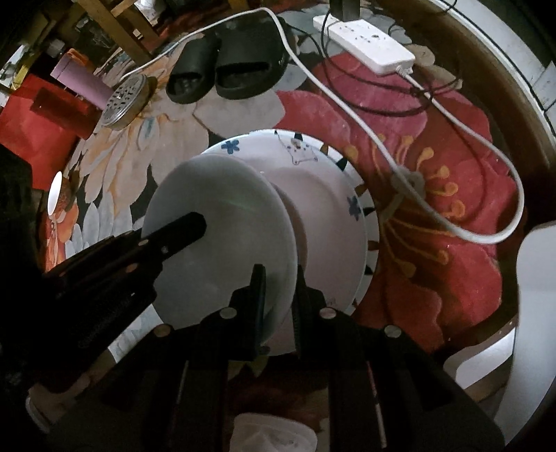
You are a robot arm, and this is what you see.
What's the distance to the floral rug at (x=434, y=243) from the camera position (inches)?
approximately 7.3in
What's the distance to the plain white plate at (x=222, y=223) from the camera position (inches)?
approximately 5.6in
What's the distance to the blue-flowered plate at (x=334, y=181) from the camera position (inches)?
approximately 6.2in
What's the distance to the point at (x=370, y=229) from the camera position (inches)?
approximately 5.7in
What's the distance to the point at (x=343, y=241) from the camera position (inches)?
approximately 6.2in
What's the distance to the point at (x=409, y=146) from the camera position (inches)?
approximately 8.3in
